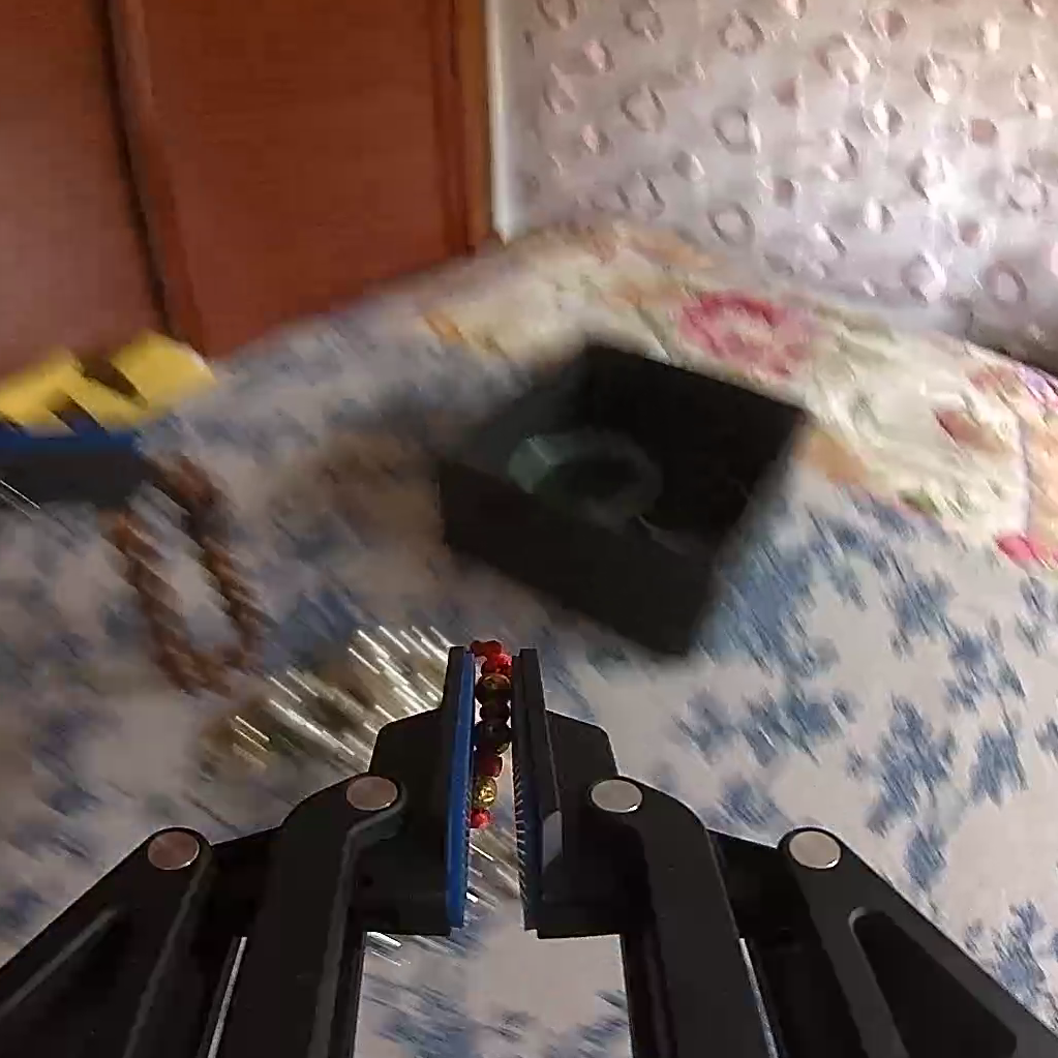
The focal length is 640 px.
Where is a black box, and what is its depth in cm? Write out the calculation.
Location: (612, 489)
Opposite edges: (495, 413), (741, 537)
Span in pixels = √((741 − 495)² + (537 − 413)²) = 275 px
True span ≈ 12.8 cm
Depth = focal length × true span / span in pixels = 640 × 12.8 / 275 = 29.8 cm
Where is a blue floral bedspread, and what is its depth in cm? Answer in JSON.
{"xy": [992, 736], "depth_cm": 19.2}
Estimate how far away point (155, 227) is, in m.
0.78
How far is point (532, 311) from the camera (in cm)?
108.6
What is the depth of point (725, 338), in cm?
105.5
